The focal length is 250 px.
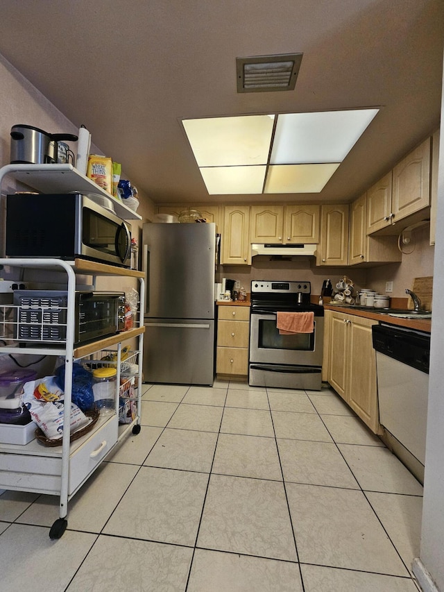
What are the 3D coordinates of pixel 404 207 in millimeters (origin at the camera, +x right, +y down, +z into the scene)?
(1346, -656, 1834)

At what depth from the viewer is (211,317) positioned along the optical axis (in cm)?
252

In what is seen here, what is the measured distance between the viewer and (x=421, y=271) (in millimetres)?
2055

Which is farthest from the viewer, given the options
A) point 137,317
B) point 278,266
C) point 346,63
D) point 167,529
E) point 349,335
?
point 278,266

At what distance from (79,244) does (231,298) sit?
2.18 metres

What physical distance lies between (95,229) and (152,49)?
0.86m

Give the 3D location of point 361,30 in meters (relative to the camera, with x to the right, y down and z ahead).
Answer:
(0.57, -1.09, 1.02)

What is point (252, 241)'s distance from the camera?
2.95m

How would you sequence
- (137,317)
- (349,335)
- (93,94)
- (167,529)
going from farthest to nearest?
1. (137,317)
2. (349,335)
3. (93,94)
4. (167,529)

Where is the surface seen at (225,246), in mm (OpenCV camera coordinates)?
(38, -593, 2988)

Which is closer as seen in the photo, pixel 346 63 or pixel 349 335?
pixel 346 63

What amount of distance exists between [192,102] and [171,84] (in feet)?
0.50

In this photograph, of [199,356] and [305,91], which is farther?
[199,356]

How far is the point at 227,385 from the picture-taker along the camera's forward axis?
102 inches

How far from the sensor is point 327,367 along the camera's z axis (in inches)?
99.3

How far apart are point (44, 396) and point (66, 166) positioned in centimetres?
95

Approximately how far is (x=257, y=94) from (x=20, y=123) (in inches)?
48.2

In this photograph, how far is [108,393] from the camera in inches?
53.5

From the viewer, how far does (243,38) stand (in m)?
1.06

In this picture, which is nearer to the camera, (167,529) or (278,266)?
(167,529)

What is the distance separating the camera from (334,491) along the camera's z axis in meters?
1.20

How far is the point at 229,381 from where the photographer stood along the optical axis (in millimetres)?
2707

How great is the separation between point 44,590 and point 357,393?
6.25 ft
